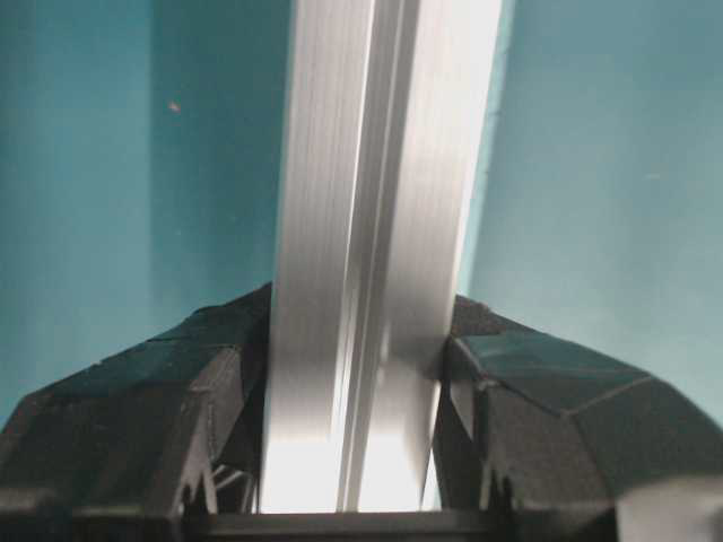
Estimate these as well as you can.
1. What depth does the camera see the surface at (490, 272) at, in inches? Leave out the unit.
10.1
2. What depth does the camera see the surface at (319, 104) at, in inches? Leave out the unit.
4.3
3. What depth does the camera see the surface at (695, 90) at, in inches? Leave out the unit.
9.3
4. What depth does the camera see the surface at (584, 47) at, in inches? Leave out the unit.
9.2
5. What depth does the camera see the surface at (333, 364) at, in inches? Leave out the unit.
4.7
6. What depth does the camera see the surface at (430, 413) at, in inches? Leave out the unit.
4.8
